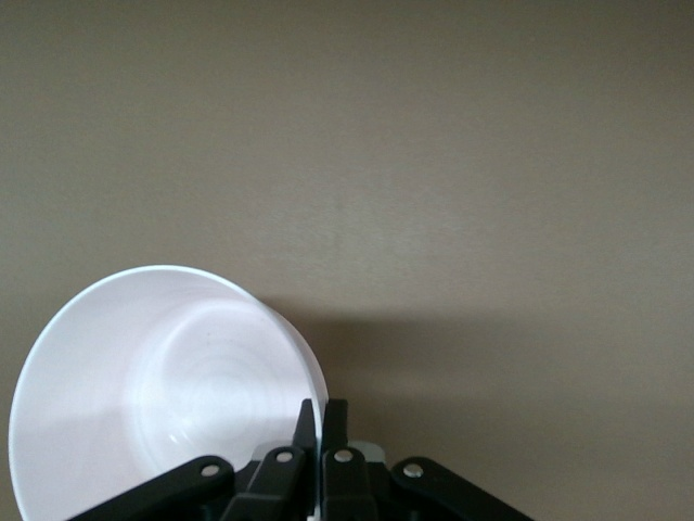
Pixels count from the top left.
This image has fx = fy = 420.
Checking: how far is the spot at pixel (504, 79) from my camera right now? Answer: 25.2 centimeters
Checking: how far is the spot at pixel (454, 371) from my camera right now? Answer: 24.3 centimeters
Checking: how far is the spot at pixel (251, 236) from my camera right now? Answer: 25.0 centimeters
